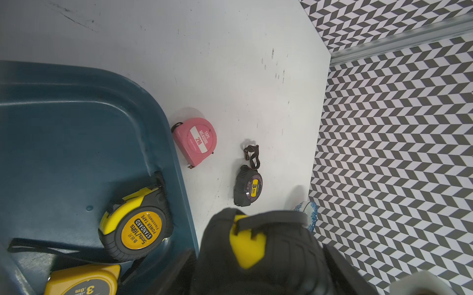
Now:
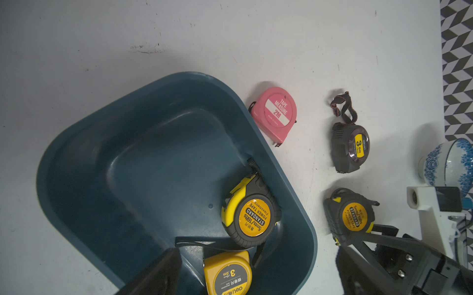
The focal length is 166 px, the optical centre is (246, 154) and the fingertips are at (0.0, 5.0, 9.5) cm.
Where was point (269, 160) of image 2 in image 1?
[175, 178]
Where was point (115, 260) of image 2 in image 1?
out of view
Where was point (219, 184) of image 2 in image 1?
[111, 186]
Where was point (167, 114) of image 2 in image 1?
[77, 94]
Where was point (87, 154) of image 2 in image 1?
out of view
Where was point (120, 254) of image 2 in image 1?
out of view
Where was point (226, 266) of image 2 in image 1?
[83, 281]
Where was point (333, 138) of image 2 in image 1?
[238, 176]
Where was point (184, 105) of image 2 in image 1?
[102, 94]
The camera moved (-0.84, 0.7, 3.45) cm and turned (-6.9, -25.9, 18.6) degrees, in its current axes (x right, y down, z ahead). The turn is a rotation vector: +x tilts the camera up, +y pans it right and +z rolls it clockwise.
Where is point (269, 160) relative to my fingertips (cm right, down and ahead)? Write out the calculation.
Same point in image 1: (175, 178)
Lens distortion: small
With the camera's turn undone = (175, 178) rotated by (6.9, 25.9, -18.6) degrees = (260, 165)
Shift in x = 260 − 269 = -9 px, too small to triangulate
Estimated depth ≈ 17.7 cm
Right of the camera = (x − centre x) × depth ÷ focal length = (269 − 246) × 17.7 ÷ 166 = 2.5 cm
Down from the camera = (y − centre y) × depth ÷ focal length = (160 − 154) × 17.7 ÷ 166 = 0.6 cm
Offset = (right, down, depth) − fingertips = (2.5, 0.6, 17.7) − (0.0, 5.0, 9.5) = (2.5, -4.4, 8.2) cm
If I closed now, would that point be between the fingertips? no
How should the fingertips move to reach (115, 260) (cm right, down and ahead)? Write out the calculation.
Same point in image 1: out of view, so can't triangulate
Estimated depth ≈ 13.7 cm
Right of the camera ≈ -10.9 cm
Down from the camera ≈ 8.2 cm
Offset = (right, down, depth) − fingertips = (-10.9, 8.2, 13.7) − (0.0, 5.0, 9.5) = (-10.9, 3.2, 4.2) cm
If I closed now, would that point be between the fingertips? no
